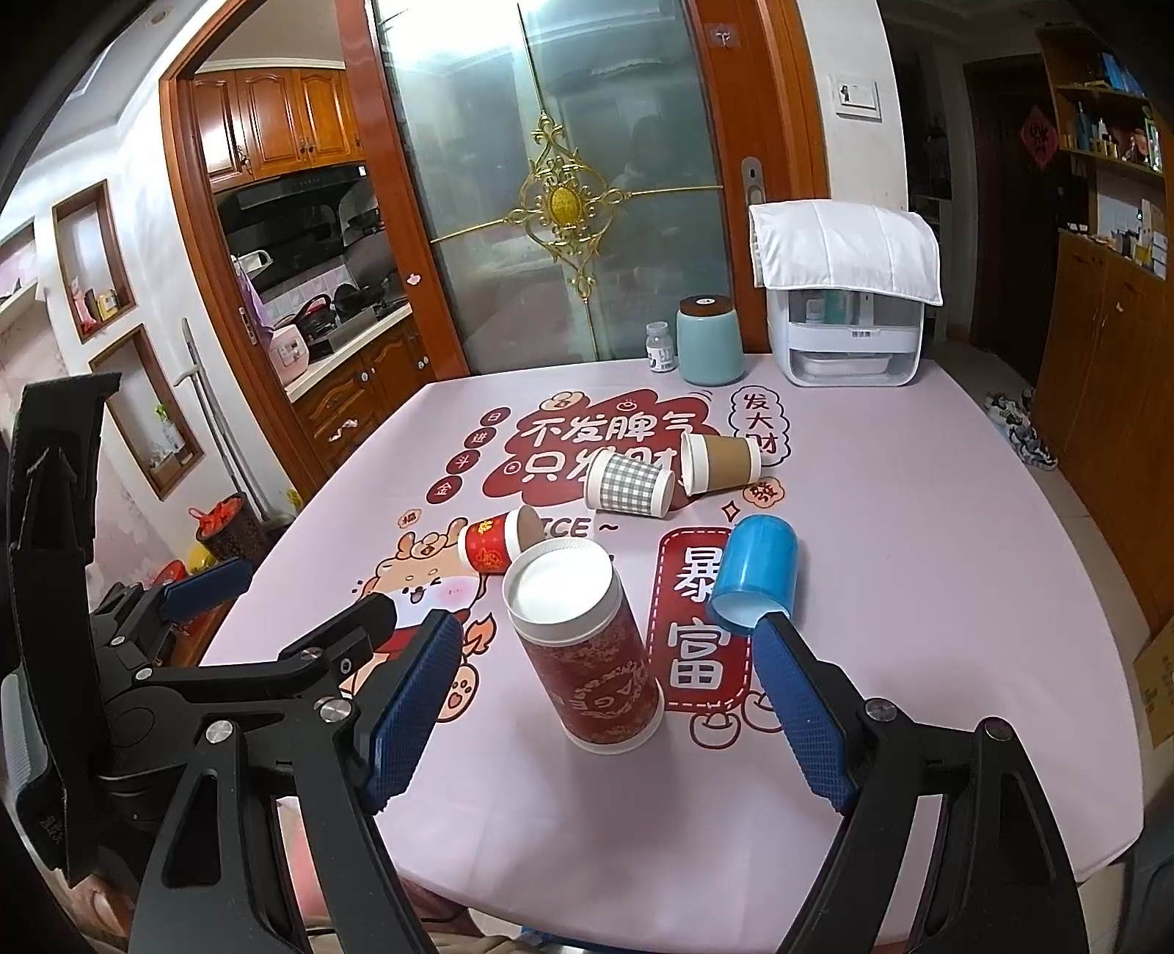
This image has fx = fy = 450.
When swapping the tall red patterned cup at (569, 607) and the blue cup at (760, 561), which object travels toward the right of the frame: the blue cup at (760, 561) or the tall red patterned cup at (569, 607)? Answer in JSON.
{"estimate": "the tall red patterned cup"}
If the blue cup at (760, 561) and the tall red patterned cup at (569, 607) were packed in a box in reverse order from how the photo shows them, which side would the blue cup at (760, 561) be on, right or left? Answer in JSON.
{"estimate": "left"}
